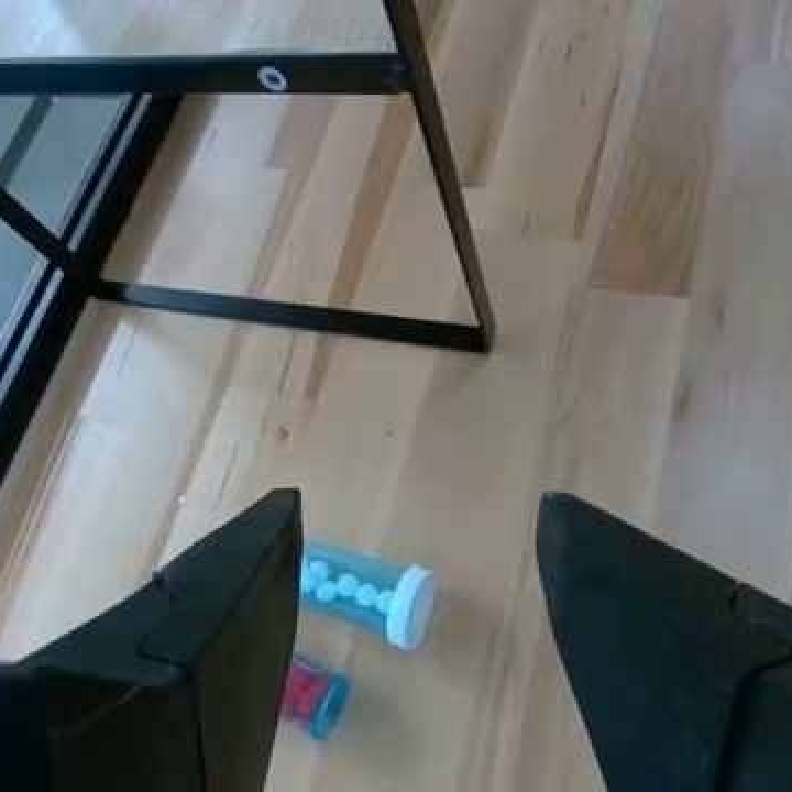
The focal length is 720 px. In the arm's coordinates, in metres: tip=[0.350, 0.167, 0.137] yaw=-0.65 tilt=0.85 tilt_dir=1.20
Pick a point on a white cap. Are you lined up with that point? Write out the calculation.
White cap: at (414, 595)
Spot straight below the gripper: (532, 643)
Offset right in the image ≈ -0.032 m
Offset up in the image ≈ 0.013 m
Image right, in the arm's axes = (cos(yaw), sin(yaw)) = (cos(-0.65), sin(-0.65)) = (0.796, -0.605)
Image up, in the arm's axes = (-sin(yaw), cos(yaw)) = (0.605, 0.796)
Move = offset right · image right + offset up · image up = -0.032 · (0.796, -0.605) + 0.013 · (0.605, 0.796) = (-0.018, 0.030) m
Goal = tip + move = (0.350, 0.167) + (-0.018, 0.030) = (0.332, 0.197) m
Length of the move = √((-0.018)² + 0.030²) = 0.035 m
Lined up (within 0.02 m)? 0.035 ≥ 0.02, so no
